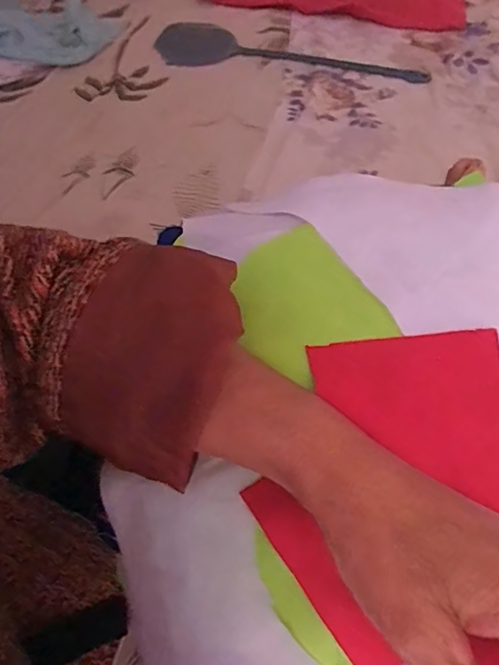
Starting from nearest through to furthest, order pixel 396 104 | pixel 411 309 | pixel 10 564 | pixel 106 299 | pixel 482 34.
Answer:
1. pixel 106 299
2. pixel 411 309
3. pixel 10 564
4. pixel 396 104
5. pixel 482 34

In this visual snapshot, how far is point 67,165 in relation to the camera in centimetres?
79.2

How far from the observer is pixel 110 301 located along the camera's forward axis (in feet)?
0.840

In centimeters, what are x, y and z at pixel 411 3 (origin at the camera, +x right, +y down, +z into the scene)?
(32.5, -66.0, 101.4)

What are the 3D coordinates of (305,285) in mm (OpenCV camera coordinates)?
(32, -27, 290)

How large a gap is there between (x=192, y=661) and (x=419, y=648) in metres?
0.121

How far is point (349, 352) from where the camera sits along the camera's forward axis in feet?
0.893

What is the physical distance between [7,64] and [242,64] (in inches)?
16.86

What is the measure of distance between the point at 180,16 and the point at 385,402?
1041mm

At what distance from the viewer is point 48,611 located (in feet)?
1.392

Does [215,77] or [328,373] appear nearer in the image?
[328,373]

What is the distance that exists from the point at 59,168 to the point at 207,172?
231mm

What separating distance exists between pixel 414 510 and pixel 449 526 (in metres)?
0.012

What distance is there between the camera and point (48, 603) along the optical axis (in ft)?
1.399

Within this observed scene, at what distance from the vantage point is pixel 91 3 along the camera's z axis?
102.4 cm

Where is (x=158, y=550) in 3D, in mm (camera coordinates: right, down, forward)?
(-47, 113, 263)

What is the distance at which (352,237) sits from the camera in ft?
1.031

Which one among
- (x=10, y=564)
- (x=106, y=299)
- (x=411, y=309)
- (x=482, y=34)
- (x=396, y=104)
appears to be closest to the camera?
(x=106, y=299)

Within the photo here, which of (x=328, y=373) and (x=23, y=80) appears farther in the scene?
(x=23, y=80)

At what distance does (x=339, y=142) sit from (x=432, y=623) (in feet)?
2.544

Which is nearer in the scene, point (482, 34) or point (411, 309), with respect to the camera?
point (411, 309)

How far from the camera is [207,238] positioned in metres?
0.332

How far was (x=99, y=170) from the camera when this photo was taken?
2.625ft
